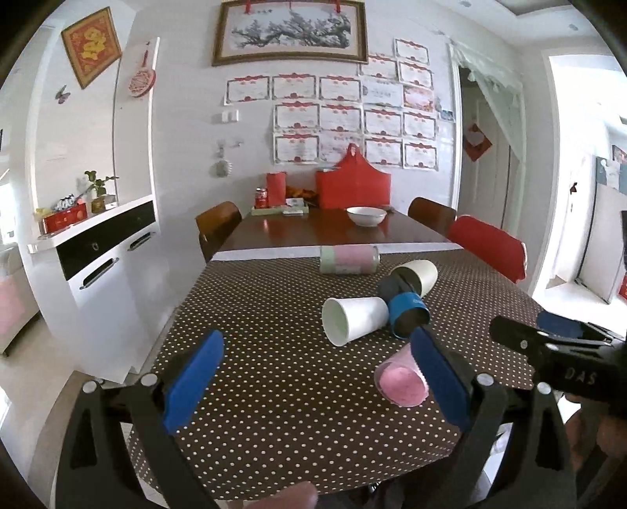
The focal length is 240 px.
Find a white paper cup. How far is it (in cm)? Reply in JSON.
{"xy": [347, 318], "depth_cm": 32.3}
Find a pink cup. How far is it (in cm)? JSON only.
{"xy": [399, 379], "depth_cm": 25.2}
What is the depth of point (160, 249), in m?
1.413
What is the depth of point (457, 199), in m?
1.589
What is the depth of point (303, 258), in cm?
66.5
